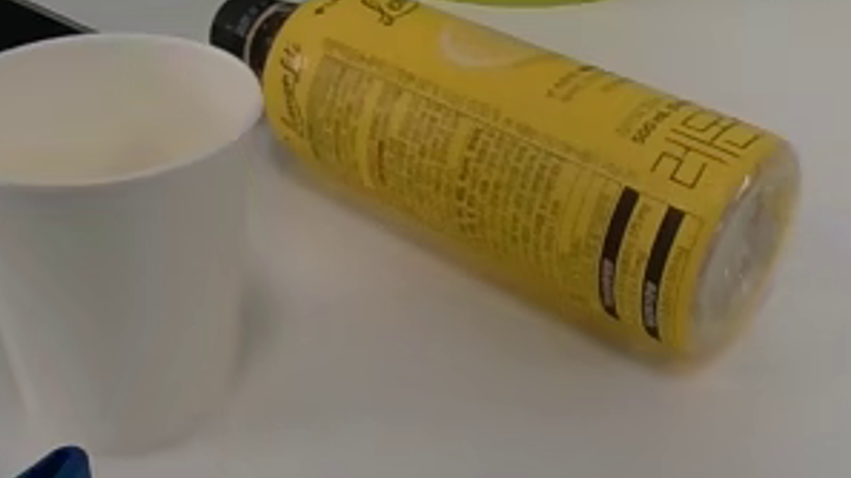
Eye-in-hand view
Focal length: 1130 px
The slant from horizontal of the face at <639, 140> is 27°.
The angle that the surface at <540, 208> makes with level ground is 77°.
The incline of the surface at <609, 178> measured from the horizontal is 49°.
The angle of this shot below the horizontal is 35°.
